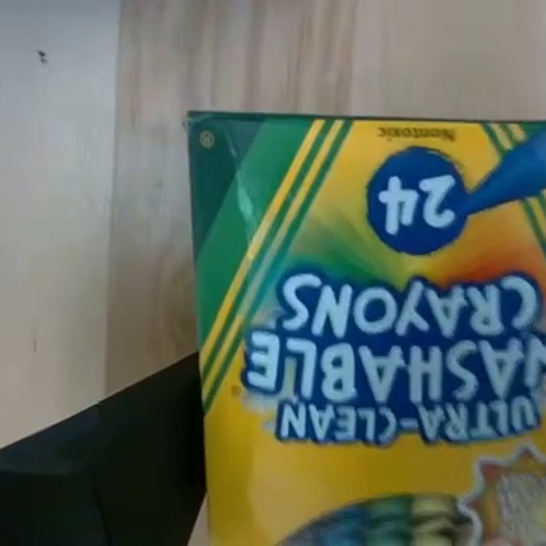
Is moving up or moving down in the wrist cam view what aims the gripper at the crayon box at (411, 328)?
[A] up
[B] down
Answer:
[A]
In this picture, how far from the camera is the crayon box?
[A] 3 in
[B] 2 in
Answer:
[A]
